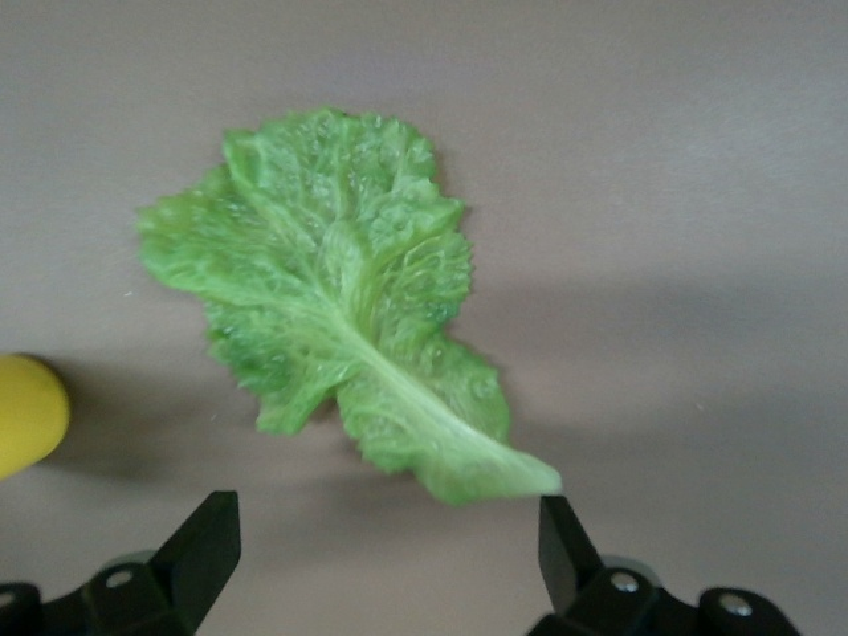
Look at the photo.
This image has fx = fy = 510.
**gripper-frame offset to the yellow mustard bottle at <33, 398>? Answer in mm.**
140mm left; 26mm up; 36mm forward

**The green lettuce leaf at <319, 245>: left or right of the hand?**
Left

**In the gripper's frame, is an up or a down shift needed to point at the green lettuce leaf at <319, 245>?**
Up

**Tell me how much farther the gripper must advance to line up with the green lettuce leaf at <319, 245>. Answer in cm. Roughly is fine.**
4cm

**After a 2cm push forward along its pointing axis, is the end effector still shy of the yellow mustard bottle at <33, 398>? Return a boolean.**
True

